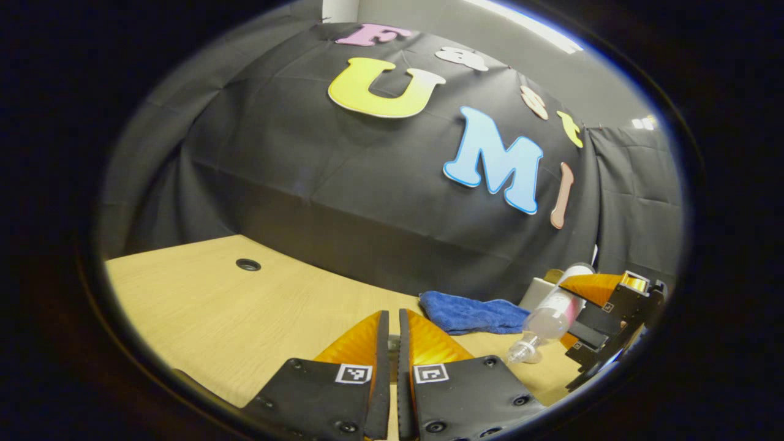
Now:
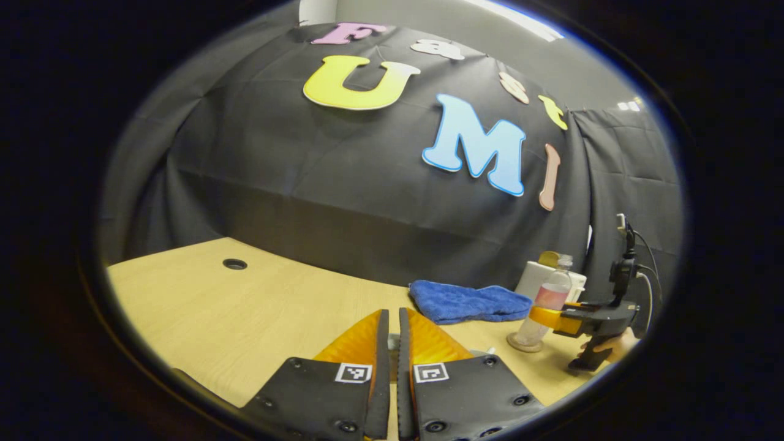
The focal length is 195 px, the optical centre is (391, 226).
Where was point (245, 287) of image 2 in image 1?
[258, 289]
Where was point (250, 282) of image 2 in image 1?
[264, 284]
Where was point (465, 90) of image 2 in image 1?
[487, 104]
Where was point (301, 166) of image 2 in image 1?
[322, 170]
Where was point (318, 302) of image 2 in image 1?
[333, 308]
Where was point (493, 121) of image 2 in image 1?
[513, 137]
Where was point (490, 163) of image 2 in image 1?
[508, 180]
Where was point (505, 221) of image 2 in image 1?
[516, 238]
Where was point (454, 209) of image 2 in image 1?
[470, 223]
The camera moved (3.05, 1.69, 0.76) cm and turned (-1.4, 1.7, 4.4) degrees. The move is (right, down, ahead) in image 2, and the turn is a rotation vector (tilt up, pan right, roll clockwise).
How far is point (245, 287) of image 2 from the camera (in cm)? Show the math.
In image 1: (258, 289)
Lens distortion: too large to triangulate
Depth by eye ≈ 26.8 cm
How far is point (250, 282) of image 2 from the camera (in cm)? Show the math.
In image 1: (264, 284)
Lens distortion: too large to triangulate
Depth by eye ≈ 29.3 cm
